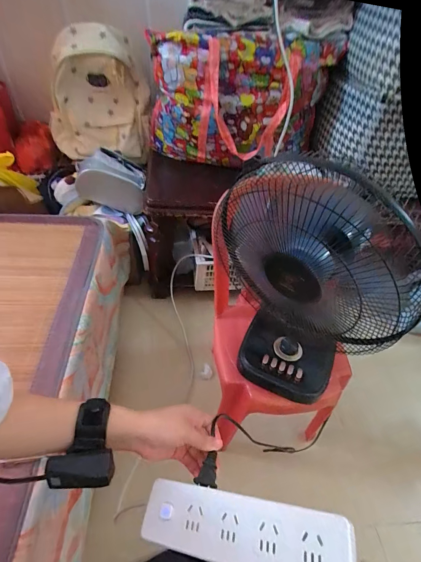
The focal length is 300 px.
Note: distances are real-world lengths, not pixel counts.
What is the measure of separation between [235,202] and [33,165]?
0.835 metres

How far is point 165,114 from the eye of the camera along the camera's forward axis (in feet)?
2.852

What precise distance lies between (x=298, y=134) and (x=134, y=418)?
3.066 feet

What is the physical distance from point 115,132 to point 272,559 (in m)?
1.110

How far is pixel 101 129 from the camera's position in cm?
99.2

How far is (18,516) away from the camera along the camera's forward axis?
1.501 ft

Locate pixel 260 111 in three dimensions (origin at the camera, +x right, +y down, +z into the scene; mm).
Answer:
(139, -472, 839)

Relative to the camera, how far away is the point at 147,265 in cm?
101.0

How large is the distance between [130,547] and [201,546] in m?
0.546

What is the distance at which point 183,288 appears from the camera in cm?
111.5

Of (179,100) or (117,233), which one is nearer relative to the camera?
(179,100)

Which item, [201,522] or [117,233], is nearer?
[201,522]

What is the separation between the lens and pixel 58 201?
0.939 metres

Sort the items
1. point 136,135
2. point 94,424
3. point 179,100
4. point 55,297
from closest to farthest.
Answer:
1. point 94,424
2. point 55,297
3. point 179,100
4. point 136,135

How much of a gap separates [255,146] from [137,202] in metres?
0.401

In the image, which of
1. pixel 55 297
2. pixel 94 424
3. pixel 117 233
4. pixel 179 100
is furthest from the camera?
pixel 117 233

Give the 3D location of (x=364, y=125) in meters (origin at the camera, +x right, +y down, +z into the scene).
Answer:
(0.415, -0.417, 0.807)

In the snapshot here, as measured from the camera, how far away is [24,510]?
0.460m

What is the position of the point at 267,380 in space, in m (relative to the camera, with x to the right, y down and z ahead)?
(0.117, 0.206, 0.621)

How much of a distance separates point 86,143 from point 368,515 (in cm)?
140.1

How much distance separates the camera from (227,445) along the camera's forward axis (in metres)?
0.849

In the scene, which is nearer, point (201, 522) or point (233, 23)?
point (201, 522)

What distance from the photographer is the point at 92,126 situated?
3.326ft
